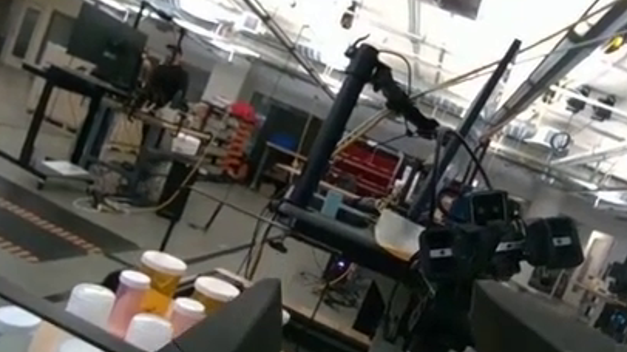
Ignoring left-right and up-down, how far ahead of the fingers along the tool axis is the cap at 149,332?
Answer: Something like 245 millimetres.
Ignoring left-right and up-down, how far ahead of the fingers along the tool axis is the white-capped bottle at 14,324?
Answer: Something like 172 millimetres.
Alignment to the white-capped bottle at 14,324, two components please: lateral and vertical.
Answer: Needs 211 millimetres to the left and 117 millimetres down to point at the white-capped bottle at 14,324.
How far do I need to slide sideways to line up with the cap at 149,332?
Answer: About 158 millimetres to the left, I think.
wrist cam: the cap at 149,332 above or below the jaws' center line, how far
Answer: 170 millimetres down in the tool frame.
